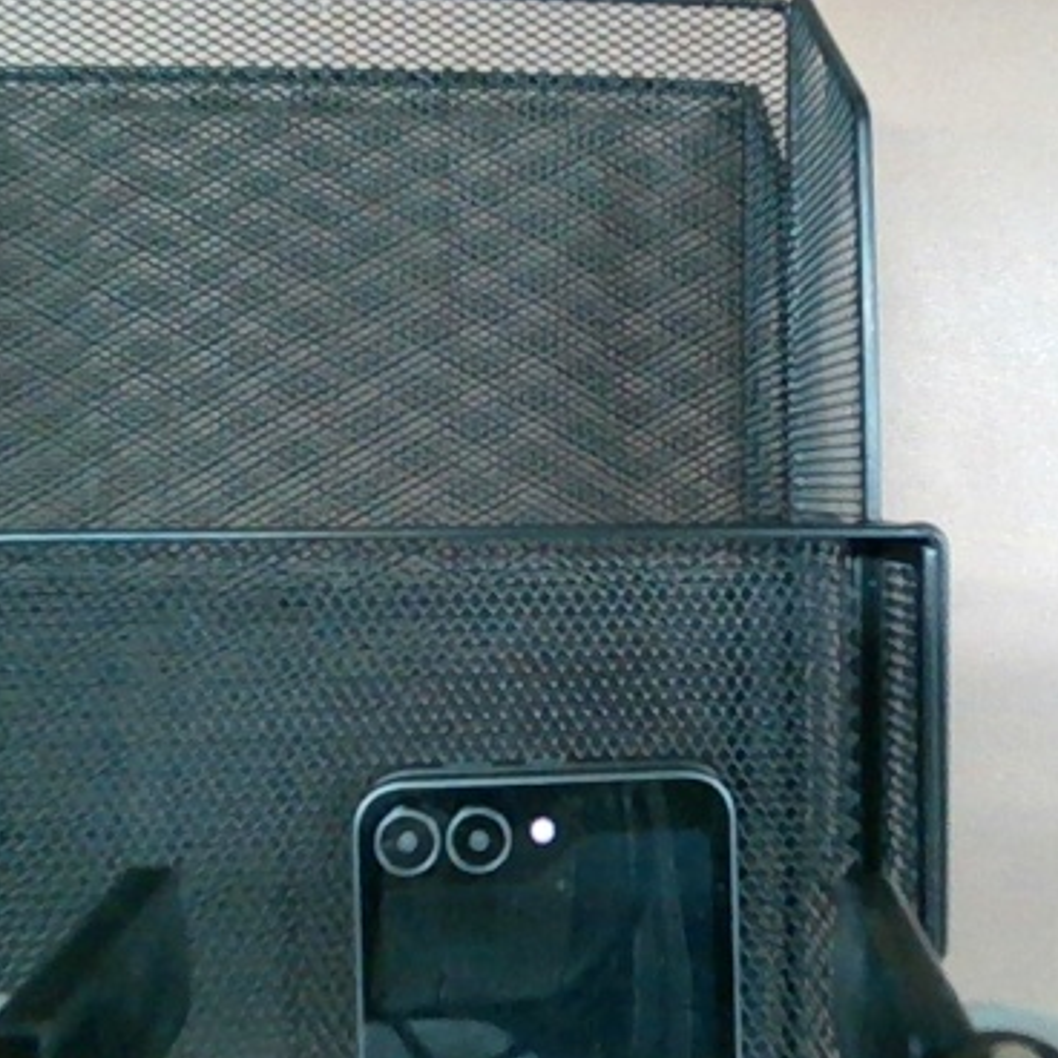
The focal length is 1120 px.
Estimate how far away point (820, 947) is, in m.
0.297
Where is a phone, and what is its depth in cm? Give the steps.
Location: (544, 909)
Edges: (360, 980), (737, 972)
Apparent size = sqrt((737 - 360)^2 + (980 - 972)^2) = 377 px
Real size: about 7.2 cm
Distance = focal length * real size / apparent size = 1120 * 7.2 / 377 = 21.4 cm
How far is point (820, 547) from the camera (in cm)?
21.6
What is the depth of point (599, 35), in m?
0.345
